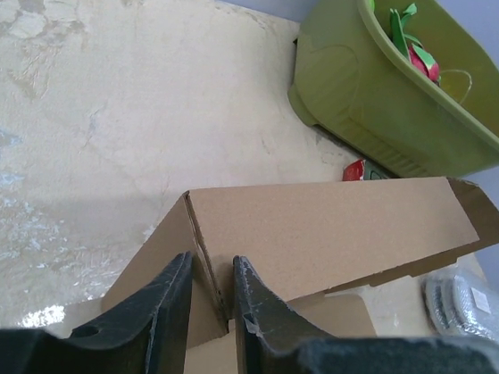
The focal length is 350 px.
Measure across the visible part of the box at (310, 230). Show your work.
Physical size ~ 32.0 cm
Endpoints: (104, 296), (465, 181)
Size in pixels = sqrt((465 - 104)**2 + (296 - 181)**2) = 379 px
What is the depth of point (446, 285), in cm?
50.6
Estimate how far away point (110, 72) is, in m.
0.379
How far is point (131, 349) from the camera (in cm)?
6.1
